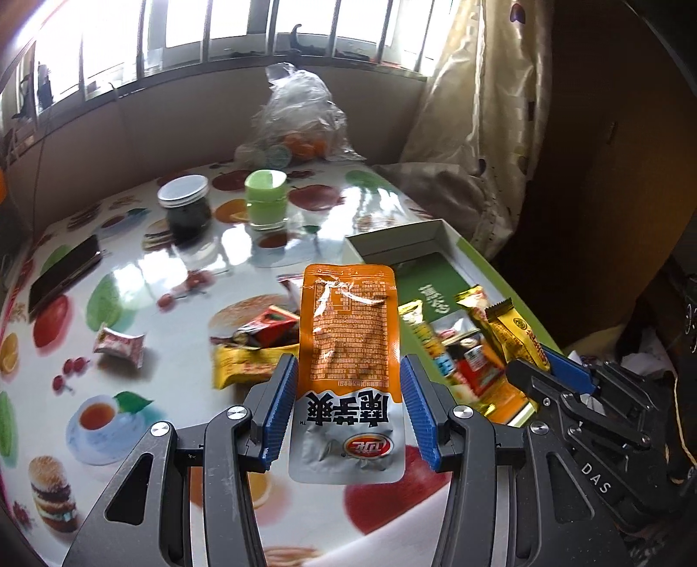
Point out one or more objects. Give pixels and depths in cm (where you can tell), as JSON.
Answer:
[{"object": "curtain", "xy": [474, 130], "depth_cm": 51.9}, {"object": "black phone", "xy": [65, 274]}, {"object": "clear plastic bag", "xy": [301, 122]}, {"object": "small red-and-white candy", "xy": [119, 344], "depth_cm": 17.6}, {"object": "green jar", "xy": [265, 199], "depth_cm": 29.3}, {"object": "green box", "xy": [440, 244], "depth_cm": 34.2}]

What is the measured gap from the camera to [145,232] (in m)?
0.300

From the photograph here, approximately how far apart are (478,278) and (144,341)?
37.6 centimetres

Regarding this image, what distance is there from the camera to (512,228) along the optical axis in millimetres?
592

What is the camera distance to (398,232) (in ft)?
1.008

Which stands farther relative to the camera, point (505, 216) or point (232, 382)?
point (505, 216)

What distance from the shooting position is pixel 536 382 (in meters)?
0.122

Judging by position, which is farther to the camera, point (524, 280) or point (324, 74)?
point (524, 280)

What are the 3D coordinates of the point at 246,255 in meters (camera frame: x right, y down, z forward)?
(-0.115, -0.043, 0.293)

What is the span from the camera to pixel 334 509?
5.68 inches

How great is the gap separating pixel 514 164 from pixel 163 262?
748mm

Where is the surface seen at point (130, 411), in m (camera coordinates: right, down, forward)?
(-0.185, 0.102, 0.156)

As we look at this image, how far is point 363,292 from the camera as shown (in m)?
0.148

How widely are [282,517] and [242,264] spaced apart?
250 millimetres

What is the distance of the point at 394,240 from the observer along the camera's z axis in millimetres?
311

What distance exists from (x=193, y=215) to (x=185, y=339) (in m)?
0.171

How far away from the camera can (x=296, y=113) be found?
37.9 centimetres

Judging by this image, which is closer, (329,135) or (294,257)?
(294,257)
